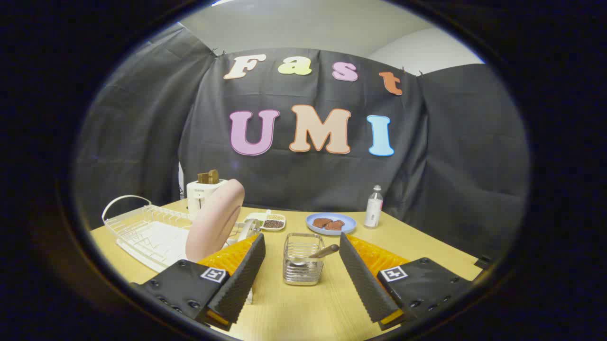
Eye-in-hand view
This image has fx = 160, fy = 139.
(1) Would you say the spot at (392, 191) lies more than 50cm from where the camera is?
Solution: Yes
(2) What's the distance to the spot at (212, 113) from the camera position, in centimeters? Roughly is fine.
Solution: Roughly 76cm
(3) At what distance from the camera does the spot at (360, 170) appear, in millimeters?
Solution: Roughly 969mm
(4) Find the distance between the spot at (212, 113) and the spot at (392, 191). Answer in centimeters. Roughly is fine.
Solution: Roughly 136cm
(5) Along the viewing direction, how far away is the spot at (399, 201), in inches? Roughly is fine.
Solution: Roughly 40in
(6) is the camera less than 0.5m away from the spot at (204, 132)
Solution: No
